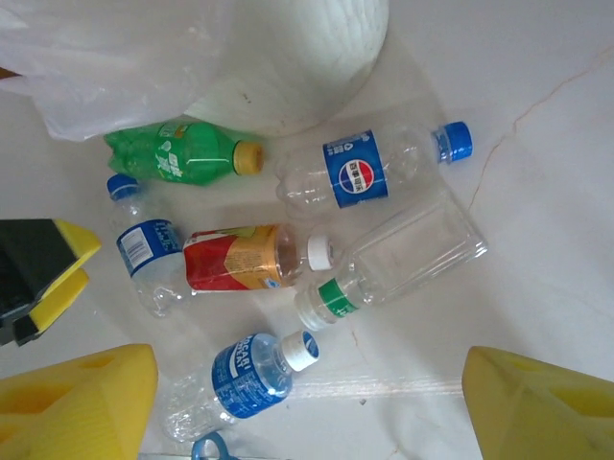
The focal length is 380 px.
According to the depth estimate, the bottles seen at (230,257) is 323 mm from the camera.
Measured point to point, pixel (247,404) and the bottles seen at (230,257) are 126 mm apart.
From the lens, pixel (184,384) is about 400 mm away.
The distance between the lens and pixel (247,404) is 318 mm.
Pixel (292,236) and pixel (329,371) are 134 mm apart.
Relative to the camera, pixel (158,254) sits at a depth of 357 mm.
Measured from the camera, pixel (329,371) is 355 mm away.
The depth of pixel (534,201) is 301 mm.
